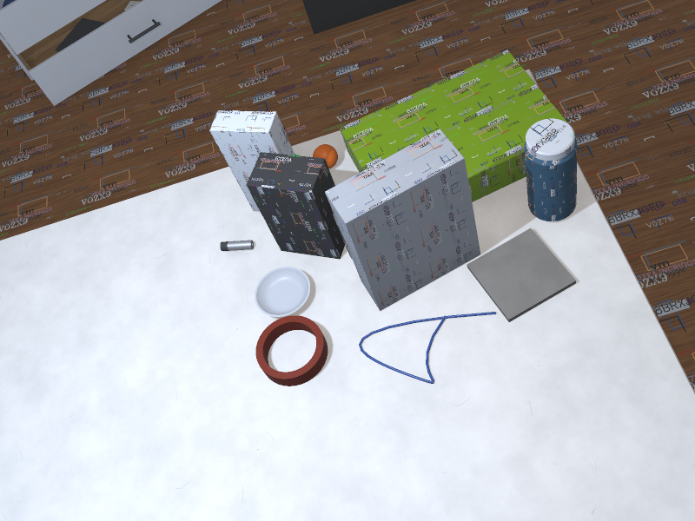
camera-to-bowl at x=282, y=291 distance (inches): 47
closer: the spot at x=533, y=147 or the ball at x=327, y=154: spot at x=533, y=147
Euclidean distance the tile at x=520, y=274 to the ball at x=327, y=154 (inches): 14
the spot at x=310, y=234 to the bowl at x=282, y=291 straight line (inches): 4
